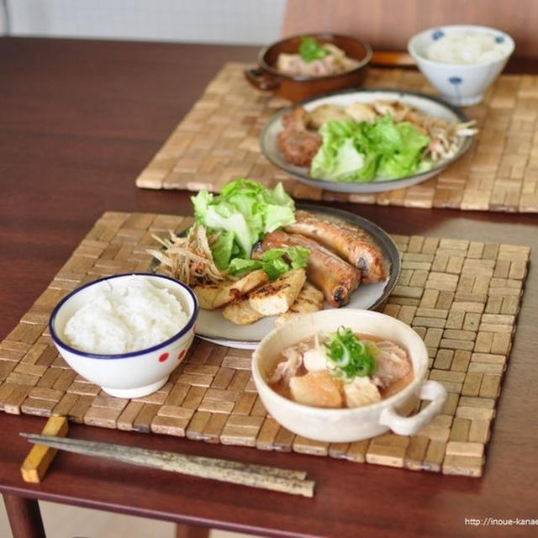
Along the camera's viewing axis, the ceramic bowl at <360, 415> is 43.6 in out.
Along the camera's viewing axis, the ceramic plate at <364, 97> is 67.4 in out.
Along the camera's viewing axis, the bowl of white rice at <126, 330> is 47.0 in out.
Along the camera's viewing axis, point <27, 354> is 50.6 in out.
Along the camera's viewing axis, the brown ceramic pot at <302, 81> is 67.8 in out.
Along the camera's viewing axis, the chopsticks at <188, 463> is 44.5 in out.
